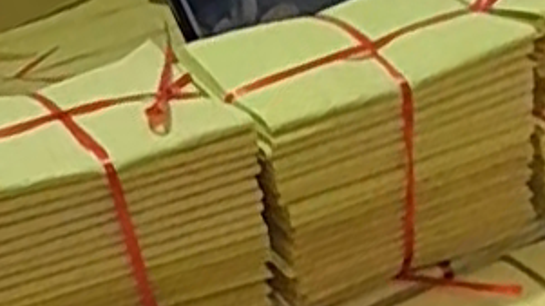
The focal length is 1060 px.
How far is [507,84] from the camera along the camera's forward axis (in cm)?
57.5

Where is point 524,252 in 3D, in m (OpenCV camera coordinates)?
(0.145, 0.058, 0.622)

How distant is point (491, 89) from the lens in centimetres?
57.0

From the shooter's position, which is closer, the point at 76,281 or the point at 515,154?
the point at 76,281

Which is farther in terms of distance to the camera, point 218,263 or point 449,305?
point 449,305

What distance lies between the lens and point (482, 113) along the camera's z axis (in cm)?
57.4

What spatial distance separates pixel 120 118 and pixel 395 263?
0.566 ft

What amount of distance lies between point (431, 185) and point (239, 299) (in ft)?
0.399

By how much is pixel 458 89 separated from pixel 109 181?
19.3 cm

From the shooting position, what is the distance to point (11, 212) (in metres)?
0.465

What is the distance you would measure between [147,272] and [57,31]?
5.384 feet

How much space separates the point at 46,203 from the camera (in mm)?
472

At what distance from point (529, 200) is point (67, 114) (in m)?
0.273

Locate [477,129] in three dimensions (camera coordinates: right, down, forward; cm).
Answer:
(10.9, -1.2, 57.7)

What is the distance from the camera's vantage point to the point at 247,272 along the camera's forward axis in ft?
1.768

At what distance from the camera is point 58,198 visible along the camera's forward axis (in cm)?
47.4

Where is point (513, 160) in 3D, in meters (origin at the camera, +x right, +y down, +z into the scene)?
(0.134, 0.004, 0.601)

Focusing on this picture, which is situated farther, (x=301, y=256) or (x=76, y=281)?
(x=301, y=256)

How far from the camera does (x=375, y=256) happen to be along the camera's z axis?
1.888 ft

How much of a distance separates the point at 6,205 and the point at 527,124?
0.293 metres

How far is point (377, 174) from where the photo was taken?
0.555m
